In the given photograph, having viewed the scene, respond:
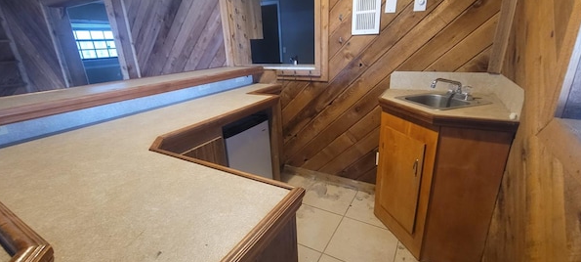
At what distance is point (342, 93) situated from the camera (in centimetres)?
225

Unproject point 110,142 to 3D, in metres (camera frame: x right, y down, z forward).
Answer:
(-0.82, 0.05, 1.14)

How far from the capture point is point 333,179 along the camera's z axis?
2548 millimetres

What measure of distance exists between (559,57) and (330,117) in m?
1.58

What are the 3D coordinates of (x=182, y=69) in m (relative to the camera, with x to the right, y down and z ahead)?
(-1.31, -0.73, 3.02)

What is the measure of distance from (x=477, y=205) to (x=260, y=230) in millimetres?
1396

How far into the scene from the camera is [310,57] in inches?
208

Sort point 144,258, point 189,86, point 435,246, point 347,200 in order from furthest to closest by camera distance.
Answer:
point 347,200 → point 189,86 → point 435,246 → point 144,258

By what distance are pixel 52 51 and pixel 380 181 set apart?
525 cm

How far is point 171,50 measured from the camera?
2.99 metres

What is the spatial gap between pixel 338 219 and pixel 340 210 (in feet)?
0.38

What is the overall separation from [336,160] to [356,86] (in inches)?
29.6

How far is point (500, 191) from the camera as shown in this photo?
133cm

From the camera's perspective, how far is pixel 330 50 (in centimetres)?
219

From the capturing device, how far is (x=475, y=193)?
55.1 inches

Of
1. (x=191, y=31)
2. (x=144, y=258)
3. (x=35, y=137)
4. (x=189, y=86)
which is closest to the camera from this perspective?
(x=144, y=258)

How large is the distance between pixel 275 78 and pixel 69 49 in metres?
3.88

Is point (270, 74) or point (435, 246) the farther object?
point (270, 74)

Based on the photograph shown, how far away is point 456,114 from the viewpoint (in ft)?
4.32

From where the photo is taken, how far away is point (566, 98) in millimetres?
884

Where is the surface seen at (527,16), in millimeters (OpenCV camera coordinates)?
(1206, -583, 1296)

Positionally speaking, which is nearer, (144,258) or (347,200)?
(144,258)

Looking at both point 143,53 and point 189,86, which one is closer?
point 189,86
